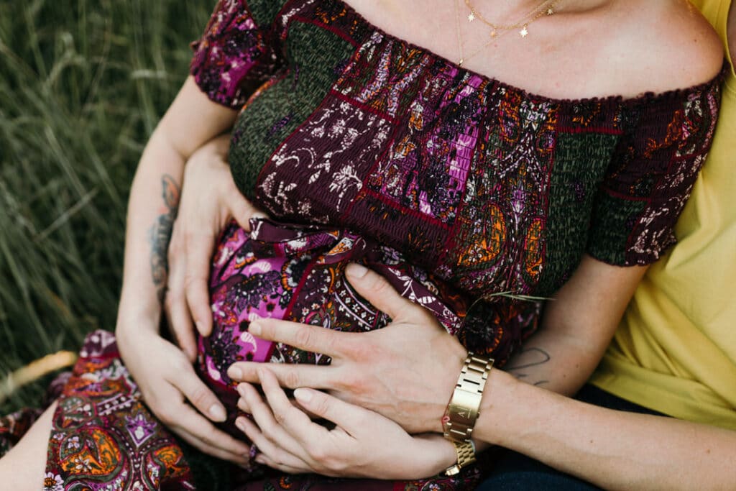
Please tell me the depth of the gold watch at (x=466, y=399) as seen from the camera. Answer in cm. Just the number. 78.0
